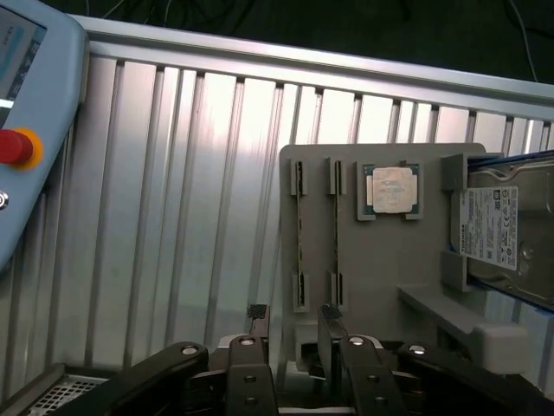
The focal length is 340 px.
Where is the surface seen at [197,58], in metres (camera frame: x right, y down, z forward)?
(-0.078, -0.153, 0.337)

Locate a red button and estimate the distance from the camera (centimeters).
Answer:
(15, 146), 27.8 centimeters

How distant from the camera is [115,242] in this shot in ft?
1.111

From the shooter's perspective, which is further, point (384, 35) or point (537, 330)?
point (384, 35)

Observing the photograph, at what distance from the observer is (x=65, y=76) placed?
0.296 metres

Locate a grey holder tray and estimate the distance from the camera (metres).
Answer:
(381, 268), 0.340 metres

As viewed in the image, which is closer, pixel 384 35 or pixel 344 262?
pixel 344 262

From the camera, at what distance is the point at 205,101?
338 mm

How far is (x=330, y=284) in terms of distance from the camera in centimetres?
32.9

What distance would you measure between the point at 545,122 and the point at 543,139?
0.056ft

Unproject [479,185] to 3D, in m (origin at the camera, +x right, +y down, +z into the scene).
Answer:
(0.173, -0.023, 0.287)

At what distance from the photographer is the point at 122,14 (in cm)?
116.1

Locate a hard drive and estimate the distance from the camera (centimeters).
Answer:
(507, 230), 25.4 centimeters

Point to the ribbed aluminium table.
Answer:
(172, 217)

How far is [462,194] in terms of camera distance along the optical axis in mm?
312

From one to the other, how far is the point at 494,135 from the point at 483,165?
0.086 metres

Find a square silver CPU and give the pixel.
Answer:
(389, 189)

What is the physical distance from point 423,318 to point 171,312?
0.255 metres

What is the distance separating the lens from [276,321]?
1.136 ft

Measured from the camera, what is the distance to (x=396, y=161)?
33.7 centimetres

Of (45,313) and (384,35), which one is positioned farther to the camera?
(384,35)

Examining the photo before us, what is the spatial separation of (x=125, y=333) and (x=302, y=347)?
18.1cm
